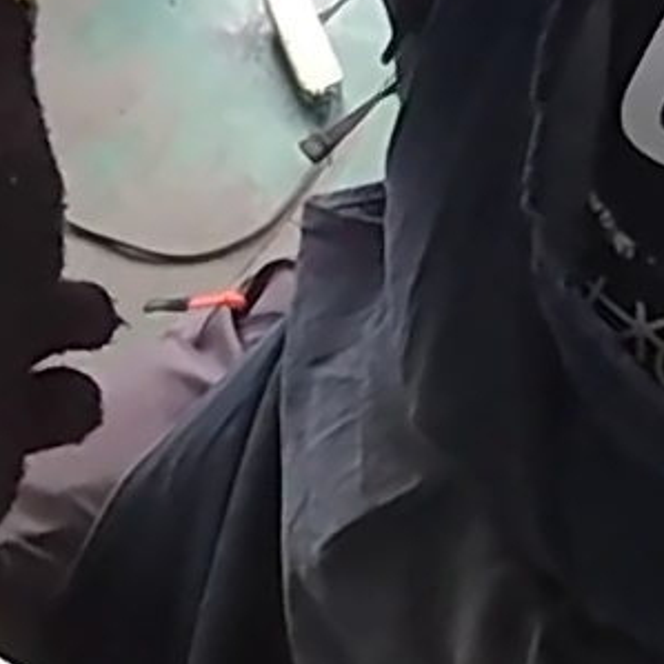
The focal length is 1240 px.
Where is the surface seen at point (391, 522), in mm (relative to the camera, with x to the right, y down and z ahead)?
(19, 61, 398)

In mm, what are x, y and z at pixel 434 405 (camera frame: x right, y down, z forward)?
(28, 20, 336)

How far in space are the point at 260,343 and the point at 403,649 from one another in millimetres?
169

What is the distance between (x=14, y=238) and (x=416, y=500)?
0.175 metres

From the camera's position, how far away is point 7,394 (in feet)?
0.901

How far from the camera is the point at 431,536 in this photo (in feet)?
1.281

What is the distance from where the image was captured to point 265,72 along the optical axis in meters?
1.527

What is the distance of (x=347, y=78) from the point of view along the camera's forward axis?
4.906 feet

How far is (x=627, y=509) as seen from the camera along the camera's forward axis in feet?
0.923

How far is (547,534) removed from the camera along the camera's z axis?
31.4 centimetres

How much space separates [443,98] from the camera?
30.2 cm

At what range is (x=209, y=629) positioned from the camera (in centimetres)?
47.6

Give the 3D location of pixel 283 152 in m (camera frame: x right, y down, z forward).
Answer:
(-0.057, -0.211, 1.462)

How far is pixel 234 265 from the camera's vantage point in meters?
1.421
